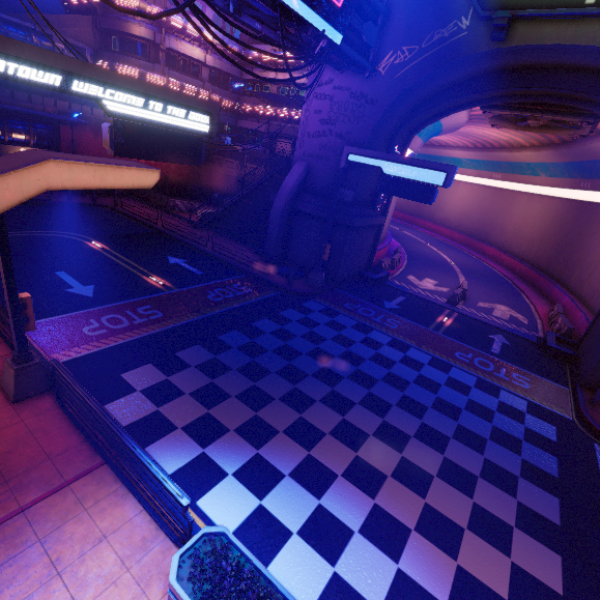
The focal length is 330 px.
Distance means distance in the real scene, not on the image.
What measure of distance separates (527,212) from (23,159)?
4266 centimetres

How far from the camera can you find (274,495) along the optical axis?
23.0 feet

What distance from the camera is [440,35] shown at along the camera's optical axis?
14.9 meters

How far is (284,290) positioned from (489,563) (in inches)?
526

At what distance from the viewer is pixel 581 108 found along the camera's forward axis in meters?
16.5

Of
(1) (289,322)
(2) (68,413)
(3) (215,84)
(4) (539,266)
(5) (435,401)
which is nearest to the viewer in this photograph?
(2) (68,413)

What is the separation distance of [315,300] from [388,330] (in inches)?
158

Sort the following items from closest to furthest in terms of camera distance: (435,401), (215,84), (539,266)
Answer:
(435,401), (539,266), (215,84)

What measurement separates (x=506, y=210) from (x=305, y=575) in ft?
142

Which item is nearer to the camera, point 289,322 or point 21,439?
point 21,439

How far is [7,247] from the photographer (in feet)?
21.9

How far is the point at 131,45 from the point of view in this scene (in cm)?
2882

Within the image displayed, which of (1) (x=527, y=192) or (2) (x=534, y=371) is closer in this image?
(2) (x=534, y=371)

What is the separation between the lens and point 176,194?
117 feet

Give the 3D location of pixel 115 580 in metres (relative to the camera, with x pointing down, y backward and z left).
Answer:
(4.36, -4.97, 2.87)

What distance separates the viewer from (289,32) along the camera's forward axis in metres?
14.0

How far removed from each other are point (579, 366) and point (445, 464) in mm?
11373

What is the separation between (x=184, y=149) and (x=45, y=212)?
1893cm

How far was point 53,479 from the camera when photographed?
20.3 ft

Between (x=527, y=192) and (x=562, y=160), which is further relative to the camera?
(x=527, y=192)

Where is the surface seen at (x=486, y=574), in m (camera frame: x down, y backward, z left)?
(5.40, -6.43, -3.66)

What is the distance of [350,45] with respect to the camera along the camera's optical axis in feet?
50.3

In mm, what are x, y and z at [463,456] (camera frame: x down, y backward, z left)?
(4388, -9239, -4570)
